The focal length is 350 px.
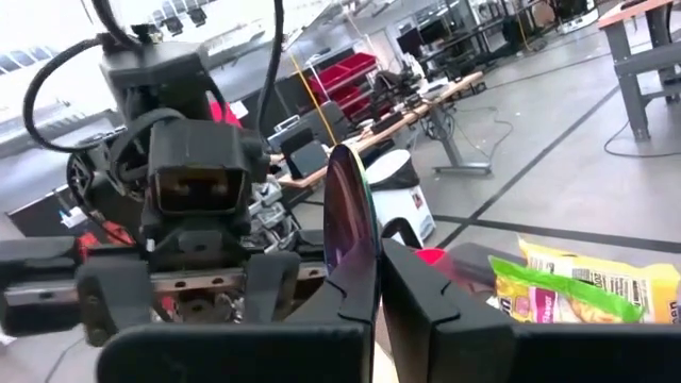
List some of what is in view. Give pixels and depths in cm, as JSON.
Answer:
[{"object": "purple spoon", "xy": [349, 217], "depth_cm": 11.3}]

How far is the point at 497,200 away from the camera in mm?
2450

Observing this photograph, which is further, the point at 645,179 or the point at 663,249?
the point at 645,179

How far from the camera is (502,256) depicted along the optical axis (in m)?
0.434

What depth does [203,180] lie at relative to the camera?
0.579ft

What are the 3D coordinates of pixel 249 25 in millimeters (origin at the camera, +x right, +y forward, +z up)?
(-1268, 4682, 2307)

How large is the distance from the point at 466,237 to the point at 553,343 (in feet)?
7.645

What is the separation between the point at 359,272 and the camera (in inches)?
3.11

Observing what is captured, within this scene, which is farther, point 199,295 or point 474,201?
point 474,201

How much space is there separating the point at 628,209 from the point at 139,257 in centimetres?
221.6

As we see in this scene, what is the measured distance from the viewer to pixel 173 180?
0.172 metres

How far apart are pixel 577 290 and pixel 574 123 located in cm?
329.8

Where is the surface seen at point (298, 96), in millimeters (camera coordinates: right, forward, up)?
(-646, 5090, 1440)

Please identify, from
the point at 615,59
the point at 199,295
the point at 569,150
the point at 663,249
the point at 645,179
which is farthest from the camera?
the point at 569,150

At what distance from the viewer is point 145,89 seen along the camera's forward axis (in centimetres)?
20.4

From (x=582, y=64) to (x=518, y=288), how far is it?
523.9 centimetres

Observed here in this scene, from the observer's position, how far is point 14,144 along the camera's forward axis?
393.0cm

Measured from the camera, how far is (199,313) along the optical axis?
0.201 m
